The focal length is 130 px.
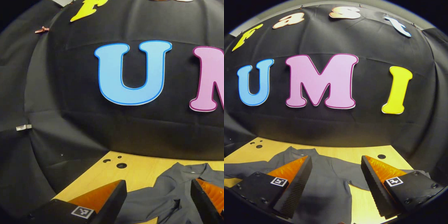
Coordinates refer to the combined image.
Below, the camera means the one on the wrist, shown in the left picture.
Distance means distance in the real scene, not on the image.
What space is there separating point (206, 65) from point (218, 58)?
6.6cm

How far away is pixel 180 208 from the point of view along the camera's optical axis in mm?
235

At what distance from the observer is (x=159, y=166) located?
54.2 cm

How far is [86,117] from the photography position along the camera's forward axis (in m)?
0.698

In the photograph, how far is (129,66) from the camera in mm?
512

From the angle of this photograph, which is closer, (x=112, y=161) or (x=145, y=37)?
(x=145, y=37)

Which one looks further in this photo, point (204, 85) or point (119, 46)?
point (119, 46)

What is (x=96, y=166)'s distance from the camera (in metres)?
0.609

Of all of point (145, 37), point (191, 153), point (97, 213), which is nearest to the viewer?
point (97, 213)

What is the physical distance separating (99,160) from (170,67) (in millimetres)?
619

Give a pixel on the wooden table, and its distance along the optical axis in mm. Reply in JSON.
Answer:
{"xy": [143, 170], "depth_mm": 535}

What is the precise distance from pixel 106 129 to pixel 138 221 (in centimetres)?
50.6

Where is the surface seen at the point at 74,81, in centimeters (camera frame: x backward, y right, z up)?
(-65.7, -20.4, 17.6)

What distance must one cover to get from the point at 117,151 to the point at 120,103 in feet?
1.108

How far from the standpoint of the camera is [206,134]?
44.8 cm

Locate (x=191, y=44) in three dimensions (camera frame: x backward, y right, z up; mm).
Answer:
(-381, 275, 315)

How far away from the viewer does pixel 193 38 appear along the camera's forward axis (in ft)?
1.206

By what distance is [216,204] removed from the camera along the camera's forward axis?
0.054 m
